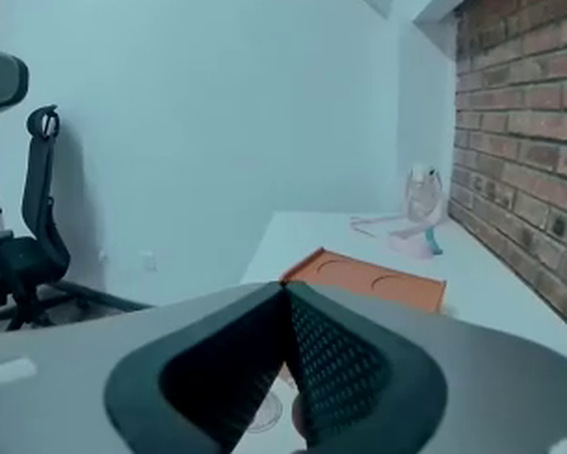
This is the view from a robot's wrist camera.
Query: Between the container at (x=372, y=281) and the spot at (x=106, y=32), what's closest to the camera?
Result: The container at (x=372, y=281)
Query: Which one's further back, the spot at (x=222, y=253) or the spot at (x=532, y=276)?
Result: The spot at (x=222, y=253)
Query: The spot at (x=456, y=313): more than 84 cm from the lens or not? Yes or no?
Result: No
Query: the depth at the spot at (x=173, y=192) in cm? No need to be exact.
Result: 122 cm
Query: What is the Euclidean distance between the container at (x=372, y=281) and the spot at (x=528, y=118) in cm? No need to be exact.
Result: 48 cm
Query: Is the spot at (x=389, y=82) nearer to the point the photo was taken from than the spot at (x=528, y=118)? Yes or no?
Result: No
